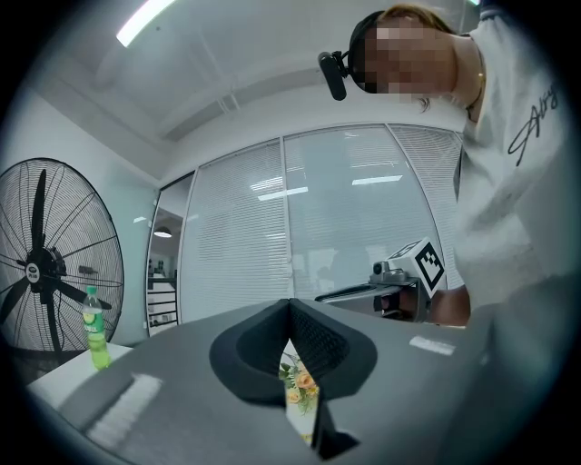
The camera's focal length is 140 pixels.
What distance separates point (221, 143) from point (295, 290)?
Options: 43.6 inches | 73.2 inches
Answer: 73.2 inches
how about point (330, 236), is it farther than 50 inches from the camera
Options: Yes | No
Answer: No
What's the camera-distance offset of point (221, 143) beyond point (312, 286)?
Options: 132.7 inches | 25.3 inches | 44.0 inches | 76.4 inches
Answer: 25.3 inches
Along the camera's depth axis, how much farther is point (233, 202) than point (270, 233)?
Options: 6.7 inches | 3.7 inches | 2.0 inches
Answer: 6.7 inches
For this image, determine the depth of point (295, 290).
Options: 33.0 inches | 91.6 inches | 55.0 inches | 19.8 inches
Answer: 33.0 inches
